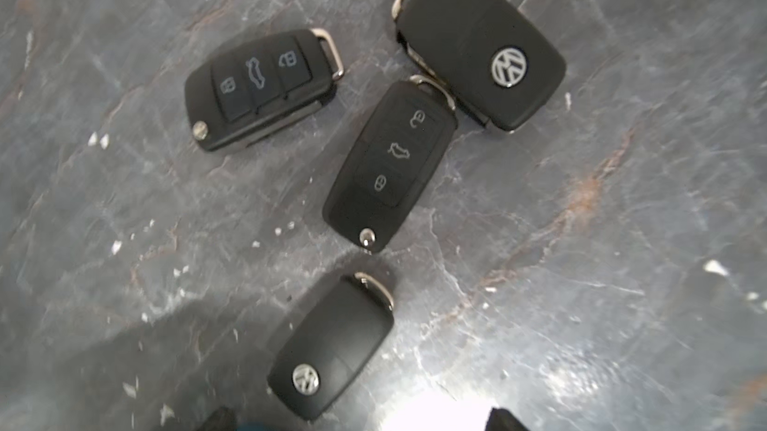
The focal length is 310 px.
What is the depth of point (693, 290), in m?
0.13
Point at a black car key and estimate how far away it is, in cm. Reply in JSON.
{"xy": [263, 85], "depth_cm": 12.6}
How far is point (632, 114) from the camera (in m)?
0.12
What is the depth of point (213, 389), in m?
0.17
